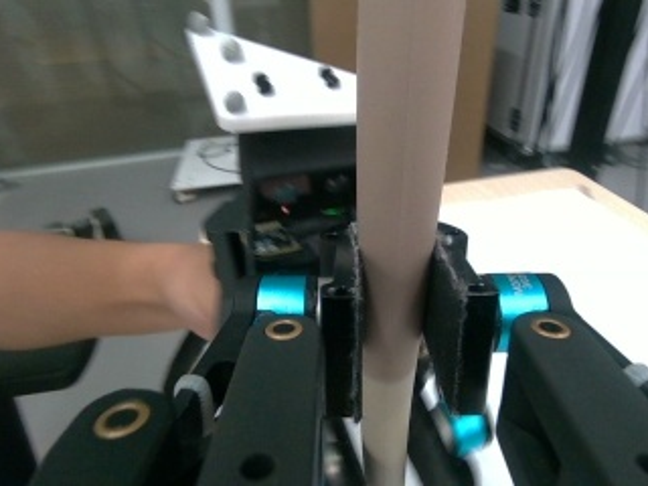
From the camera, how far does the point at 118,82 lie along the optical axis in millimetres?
2609

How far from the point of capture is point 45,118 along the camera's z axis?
2.642m

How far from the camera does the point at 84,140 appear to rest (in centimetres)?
274.7

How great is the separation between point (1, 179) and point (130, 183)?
89.1 cm

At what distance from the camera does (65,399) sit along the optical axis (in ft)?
4.212

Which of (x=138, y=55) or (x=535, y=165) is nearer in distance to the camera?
(x=535, y=165)

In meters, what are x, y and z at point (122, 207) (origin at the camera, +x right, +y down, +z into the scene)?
(-1.052, -0.186, 2.352)

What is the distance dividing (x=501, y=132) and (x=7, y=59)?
265.9cm

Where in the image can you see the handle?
[406,152]

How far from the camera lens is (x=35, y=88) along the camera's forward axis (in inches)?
100.57

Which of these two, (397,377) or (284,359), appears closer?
(284,359)

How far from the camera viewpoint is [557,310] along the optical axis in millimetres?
80

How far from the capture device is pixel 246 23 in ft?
7.912

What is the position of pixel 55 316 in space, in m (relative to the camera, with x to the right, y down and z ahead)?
(-0.200, 0.055, 0.337)

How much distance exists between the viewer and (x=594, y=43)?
1173 mm

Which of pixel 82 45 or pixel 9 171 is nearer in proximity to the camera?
pixel 82 45

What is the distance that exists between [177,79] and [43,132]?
0.856m

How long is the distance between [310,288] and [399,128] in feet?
0.114
